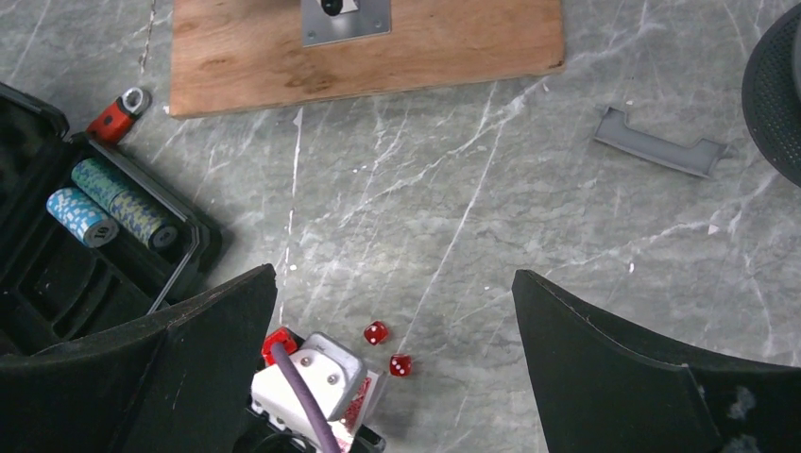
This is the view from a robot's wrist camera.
how far is the grey bracket near (x=693, y=160) in front of gripper along the direction its pointing
1. 9.3 centimetres 2. 83.2 centimetres 3. 19.3 centimetres 4. 40.1 centimetres
Answer:
3
The gripper needs to line up with the grey bracket near (x=693, y=160); what side-to-side move does that take?
1. left: 25.7 centimetres 2. right: 25.7 centimetres
Answer:
2
In the direction the gripper is pointing, how far off is the dice near (x=399, y=360)?
1. 34.3 centimetres 2. 6.9 centimetres 3. 11.7 centimetres 4. 20.1 centimetres
Answer:
2
